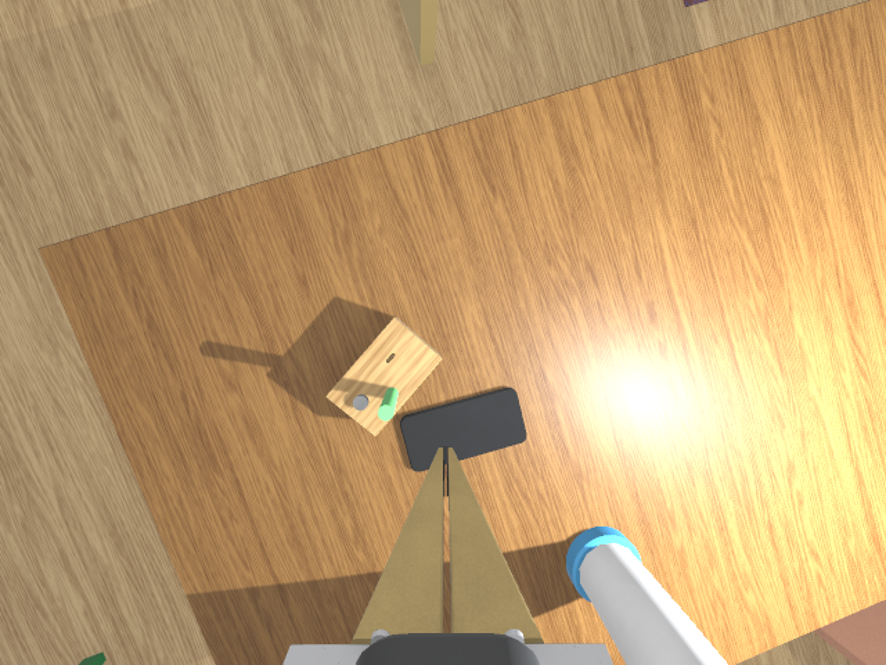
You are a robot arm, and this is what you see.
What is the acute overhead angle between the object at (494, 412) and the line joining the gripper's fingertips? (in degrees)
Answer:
about 14°
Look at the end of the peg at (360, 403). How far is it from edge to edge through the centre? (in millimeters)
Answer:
about 15 mm
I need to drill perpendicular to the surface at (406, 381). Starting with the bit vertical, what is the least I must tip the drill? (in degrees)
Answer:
about 0°
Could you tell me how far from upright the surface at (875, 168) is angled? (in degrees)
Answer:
about 90°
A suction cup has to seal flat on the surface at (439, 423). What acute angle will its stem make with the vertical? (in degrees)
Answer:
about 0°
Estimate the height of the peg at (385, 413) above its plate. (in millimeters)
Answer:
about 67 mm
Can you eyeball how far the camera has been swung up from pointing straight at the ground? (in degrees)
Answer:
about 6°
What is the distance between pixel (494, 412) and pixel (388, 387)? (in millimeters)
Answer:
about 135 mm
